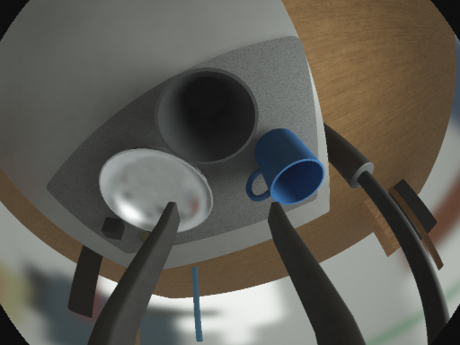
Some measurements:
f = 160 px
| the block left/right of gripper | left |
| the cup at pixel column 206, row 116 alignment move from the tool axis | 24 mm left; 45 mm up |
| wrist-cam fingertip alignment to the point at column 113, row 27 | 147 mm left; 195 mm up |
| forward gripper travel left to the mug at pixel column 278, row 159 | 97 mm |
